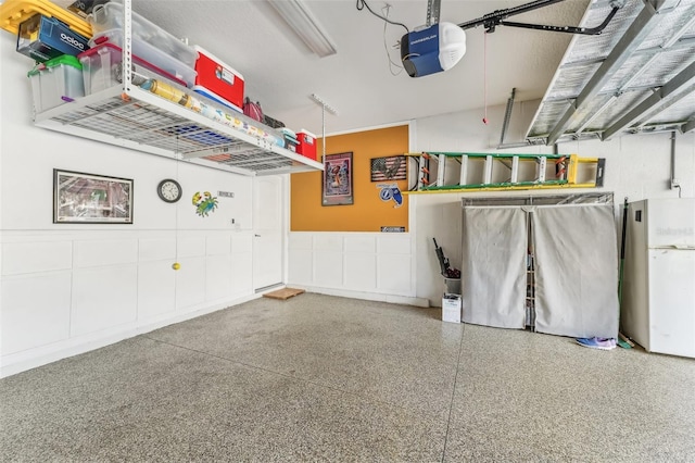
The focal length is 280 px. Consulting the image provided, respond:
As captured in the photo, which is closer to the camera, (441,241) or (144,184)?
(144,184)

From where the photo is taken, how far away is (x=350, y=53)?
286cm

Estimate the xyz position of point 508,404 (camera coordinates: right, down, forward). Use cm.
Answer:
(120, 129, 204)

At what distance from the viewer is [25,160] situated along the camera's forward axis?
2.46 metres

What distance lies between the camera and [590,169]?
147 inches

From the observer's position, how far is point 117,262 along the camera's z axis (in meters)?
3.11

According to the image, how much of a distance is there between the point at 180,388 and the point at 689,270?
4.96 meters

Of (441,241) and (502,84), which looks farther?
(441,241)

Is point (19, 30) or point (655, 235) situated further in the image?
point (655, 235)

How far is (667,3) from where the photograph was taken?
1575mm

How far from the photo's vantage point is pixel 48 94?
2.23 m

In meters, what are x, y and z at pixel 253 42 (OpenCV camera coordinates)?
(-0.92, -1.85, 2.70)

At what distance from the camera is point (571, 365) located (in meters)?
2.65

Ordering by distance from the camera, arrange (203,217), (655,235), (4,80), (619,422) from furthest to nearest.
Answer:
1. (203,217)
2. (655,235)
3. (4,80)
4. (619,422)

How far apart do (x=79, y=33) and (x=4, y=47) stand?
99 centimetres

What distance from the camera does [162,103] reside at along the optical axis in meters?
1.96

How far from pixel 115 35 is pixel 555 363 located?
4514 millimetres

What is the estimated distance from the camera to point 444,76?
10.8 feet

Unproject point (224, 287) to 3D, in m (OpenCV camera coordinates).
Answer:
(-2.02, 0.91, 4.50)

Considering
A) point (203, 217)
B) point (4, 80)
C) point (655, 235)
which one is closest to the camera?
point (4, 80)

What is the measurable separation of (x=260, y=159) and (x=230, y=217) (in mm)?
1412

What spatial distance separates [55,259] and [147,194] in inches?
43.5

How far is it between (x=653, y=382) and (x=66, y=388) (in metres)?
4.90
